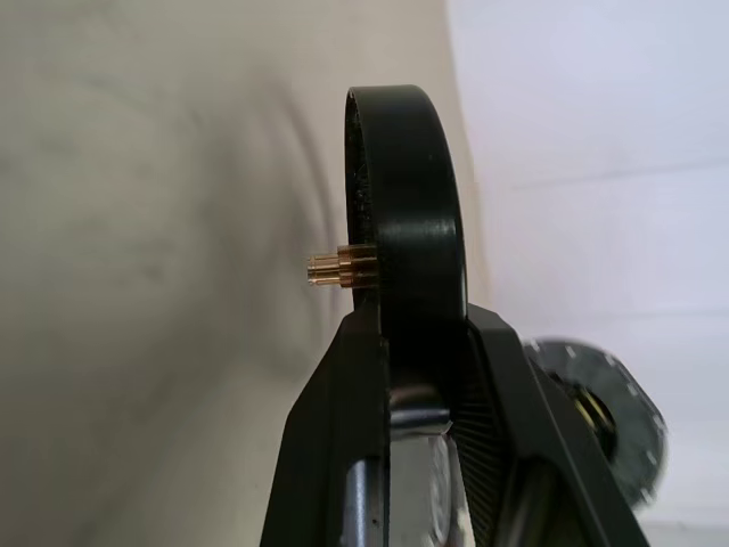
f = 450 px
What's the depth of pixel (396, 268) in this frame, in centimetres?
around 7.3 centimetres
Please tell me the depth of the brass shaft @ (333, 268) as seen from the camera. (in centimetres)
around 10.1 centimetres
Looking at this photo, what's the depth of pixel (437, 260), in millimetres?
around 73 millimetres
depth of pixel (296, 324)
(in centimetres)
around 14.8 centimetres
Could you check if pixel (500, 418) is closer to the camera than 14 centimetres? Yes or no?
yes
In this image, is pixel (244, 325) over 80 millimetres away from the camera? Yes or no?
yes
